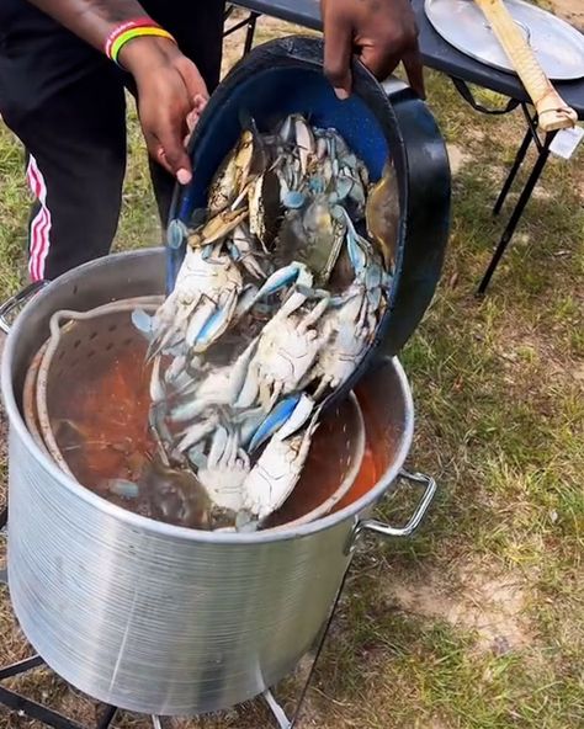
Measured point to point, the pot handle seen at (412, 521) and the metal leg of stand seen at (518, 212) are 4 ft apart.
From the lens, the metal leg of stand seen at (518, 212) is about 9 ft away.
